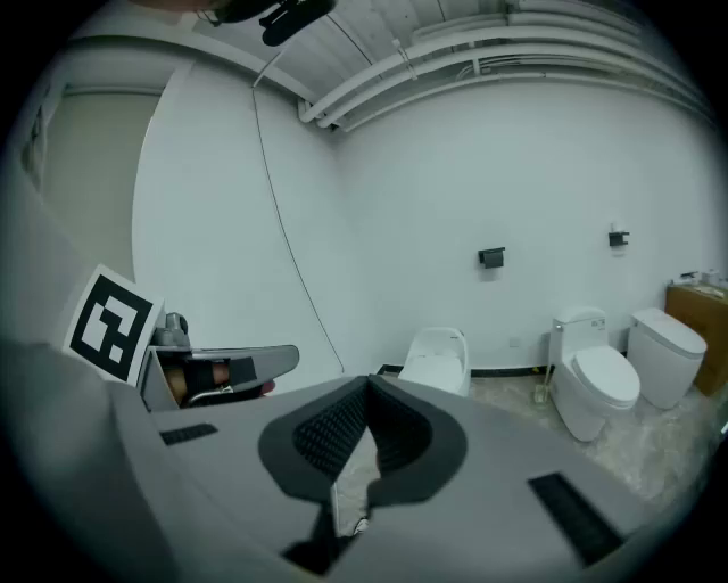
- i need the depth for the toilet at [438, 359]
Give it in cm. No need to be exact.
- Around 107 centimetres
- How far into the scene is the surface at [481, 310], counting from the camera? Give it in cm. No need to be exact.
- Around 122 centimetres
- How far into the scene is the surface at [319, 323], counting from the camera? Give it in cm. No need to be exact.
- Around 114 centimetres
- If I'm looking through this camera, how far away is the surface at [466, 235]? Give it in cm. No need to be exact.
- Around 115 centimetres
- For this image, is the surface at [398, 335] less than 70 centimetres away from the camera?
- No
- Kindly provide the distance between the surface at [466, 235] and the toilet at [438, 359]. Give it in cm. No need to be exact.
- Around 92 centimetres
